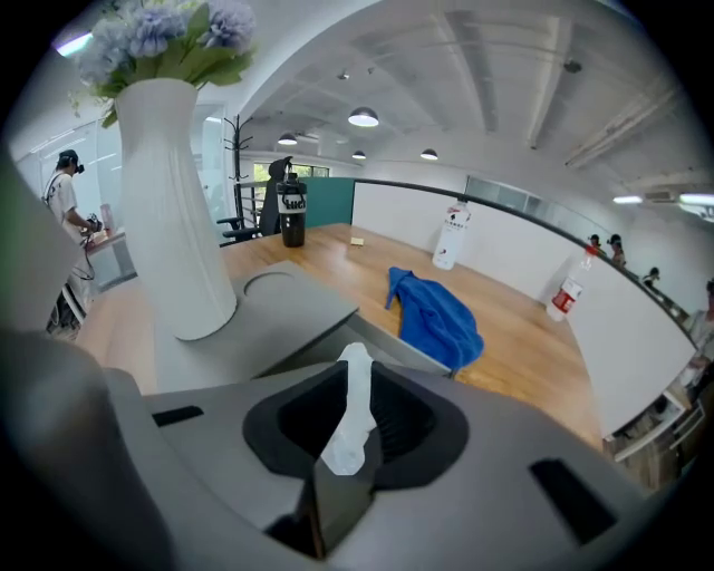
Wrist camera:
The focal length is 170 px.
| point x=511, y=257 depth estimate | 422 millimeters. |
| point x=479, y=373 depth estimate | 201 millimeters. |
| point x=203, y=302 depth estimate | 132 millimeters. |
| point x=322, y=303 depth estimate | 221 millimeters. |
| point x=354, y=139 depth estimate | 5435 millimeters. |
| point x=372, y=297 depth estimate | 336 millimeters. |
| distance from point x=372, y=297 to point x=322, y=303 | 137 millimeters. |
